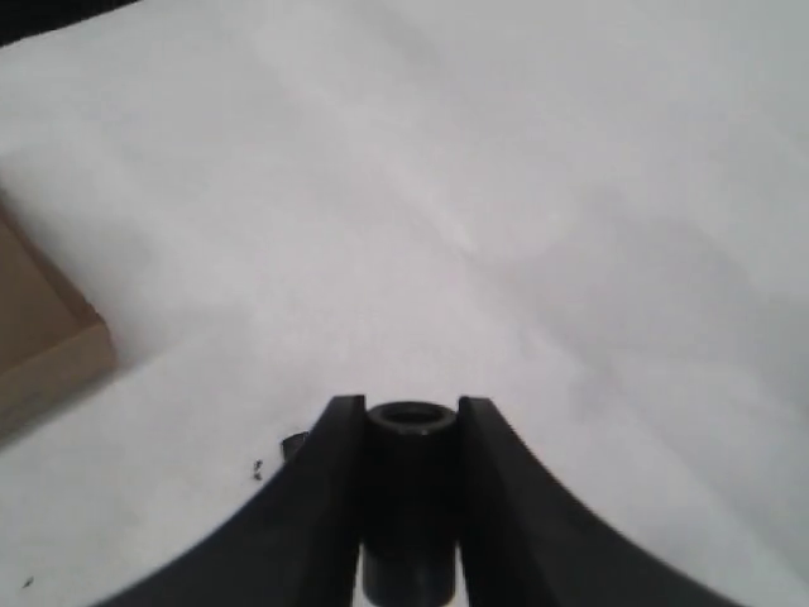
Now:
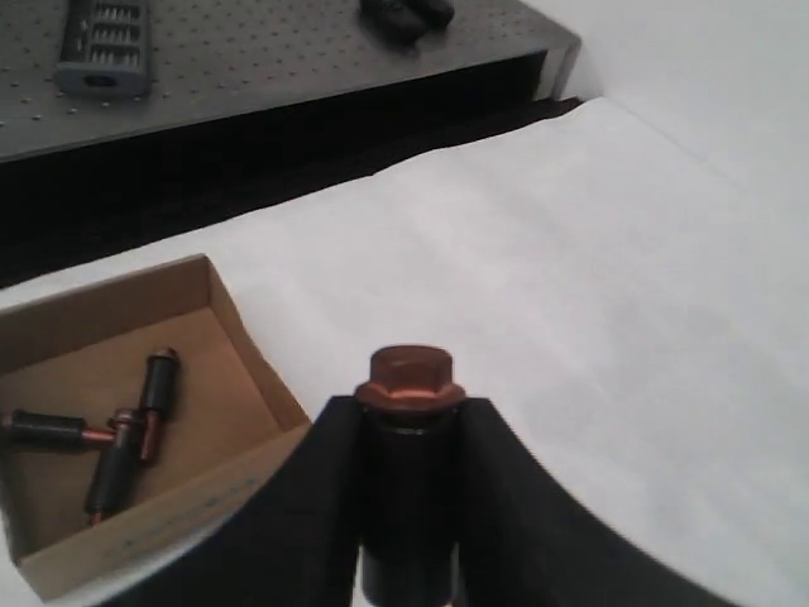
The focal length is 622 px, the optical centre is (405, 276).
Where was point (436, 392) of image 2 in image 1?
moved
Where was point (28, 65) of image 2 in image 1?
out of view
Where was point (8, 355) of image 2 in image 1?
out of view
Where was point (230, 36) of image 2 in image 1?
out of view
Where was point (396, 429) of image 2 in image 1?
moved
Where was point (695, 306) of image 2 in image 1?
[572, 149]
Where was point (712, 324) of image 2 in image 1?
[587, 169]
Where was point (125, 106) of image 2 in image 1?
out of view
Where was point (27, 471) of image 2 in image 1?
out of view
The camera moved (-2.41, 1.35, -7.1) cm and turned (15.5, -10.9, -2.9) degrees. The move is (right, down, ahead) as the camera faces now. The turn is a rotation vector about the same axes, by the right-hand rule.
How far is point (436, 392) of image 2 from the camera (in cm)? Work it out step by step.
In image 1: it moved, so can't triangulate
Depth by eye: about 10.5 cm
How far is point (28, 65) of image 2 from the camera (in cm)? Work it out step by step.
In image 1: out of view, so can't triangulate
Depth by eye: about 54.6 cm
